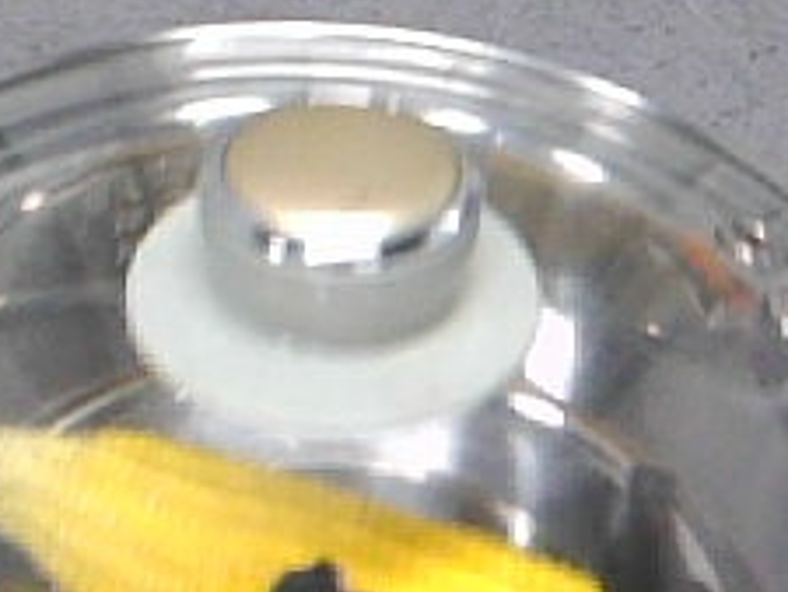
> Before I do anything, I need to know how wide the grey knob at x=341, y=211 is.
My estimate is 43mm.
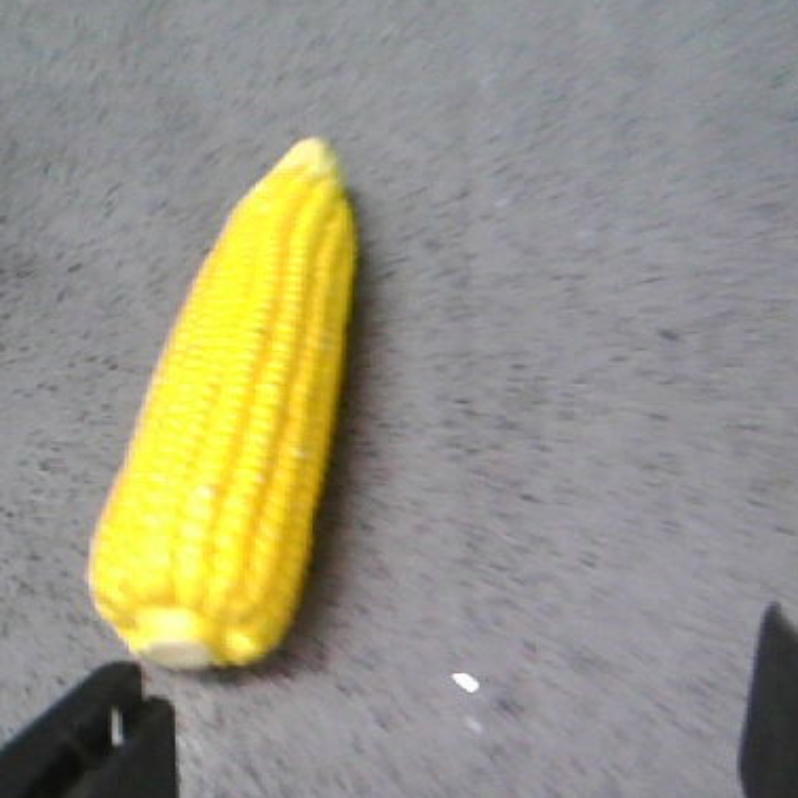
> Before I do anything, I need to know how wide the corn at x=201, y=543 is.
My estimate is 48mm.
